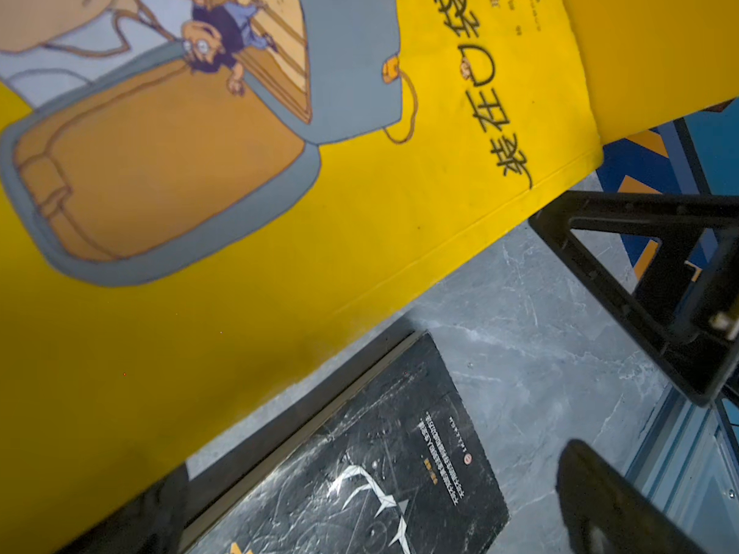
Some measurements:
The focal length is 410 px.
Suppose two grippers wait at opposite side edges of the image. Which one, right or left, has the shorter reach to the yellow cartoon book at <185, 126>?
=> left
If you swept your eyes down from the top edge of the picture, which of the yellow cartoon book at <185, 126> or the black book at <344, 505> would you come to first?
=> the yellow cartoon book
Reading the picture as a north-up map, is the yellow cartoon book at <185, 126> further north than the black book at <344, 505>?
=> yes
